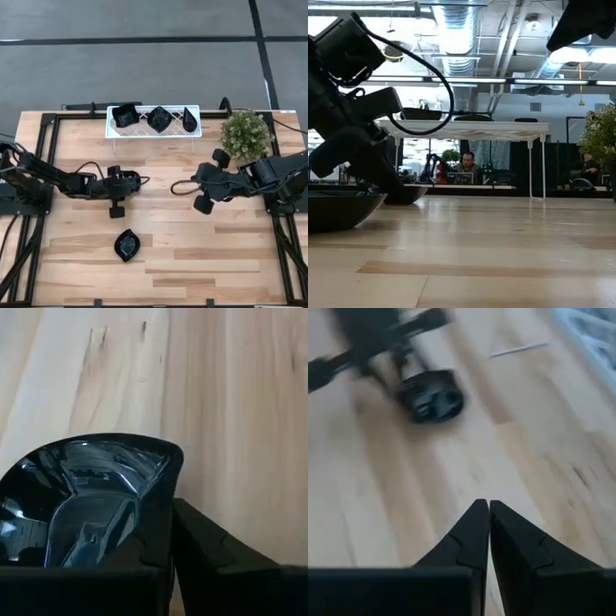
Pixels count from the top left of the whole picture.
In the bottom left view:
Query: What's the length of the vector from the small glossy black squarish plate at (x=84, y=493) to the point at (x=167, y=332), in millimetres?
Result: About 114 millimetres
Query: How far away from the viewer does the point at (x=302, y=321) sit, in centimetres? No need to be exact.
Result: About 16 centimetres
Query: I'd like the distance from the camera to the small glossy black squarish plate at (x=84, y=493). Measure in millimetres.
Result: About 129 millimetres
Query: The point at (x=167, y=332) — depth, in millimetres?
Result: About 175 millimetres
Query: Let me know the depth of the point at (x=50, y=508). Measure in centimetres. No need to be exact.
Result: About 13 centimetres
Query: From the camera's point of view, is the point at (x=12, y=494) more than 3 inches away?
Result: Yes
